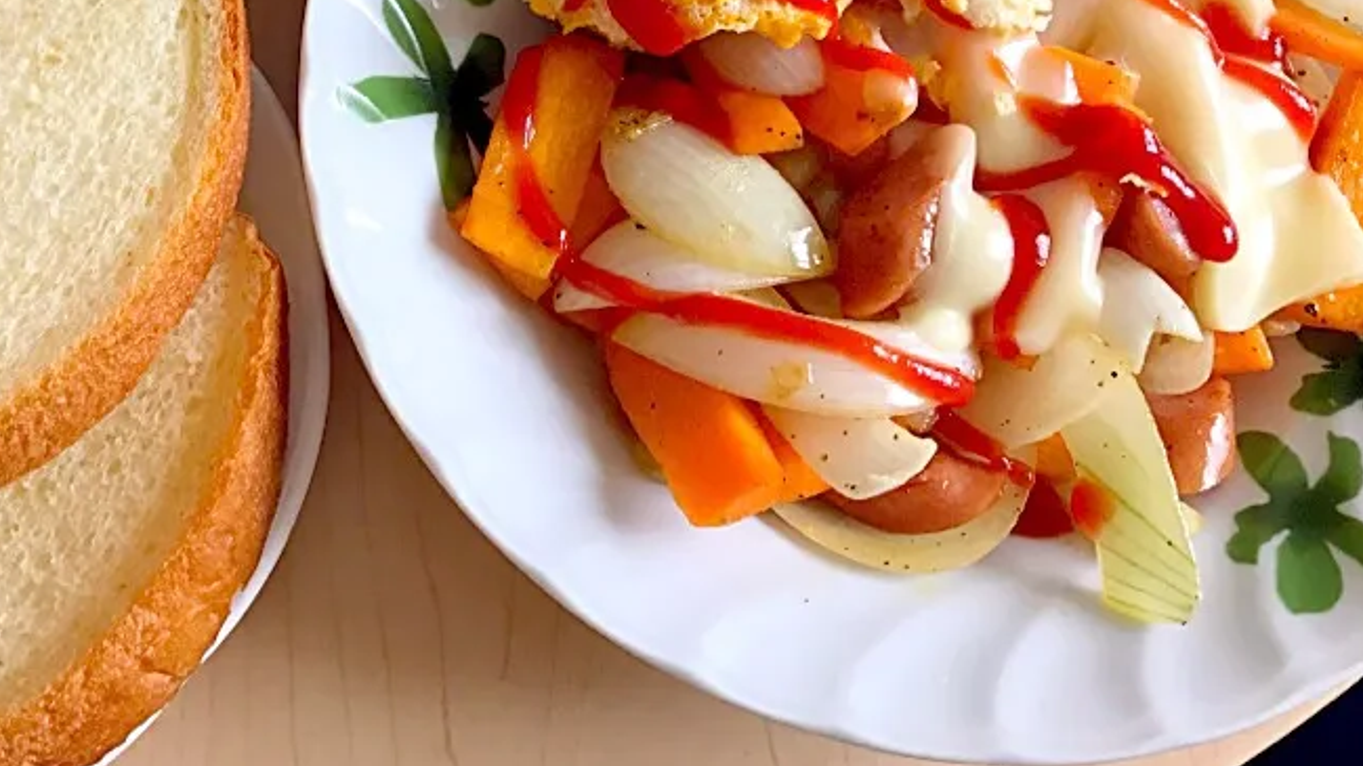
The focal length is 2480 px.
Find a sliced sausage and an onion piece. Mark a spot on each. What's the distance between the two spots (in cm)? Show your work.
Sliced sausage: pixel (893, 225), depth ≈ 47.0 cm
Onion piece: pixel (771, 370), depth ≈ 46.7 cm
Difference in the image plane ≈ 3.6 cm
Depth difference = 47.0 − 46.7 = 0.3 cm
Straight-line distance = √(difference in the image plane² + depth difference²) = √(3.6² + 0.3²) = 3.6 cm
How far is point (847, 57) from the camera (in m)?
0.480
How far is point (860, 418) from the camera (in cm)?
46.6
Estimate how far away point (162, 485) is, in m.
0.485
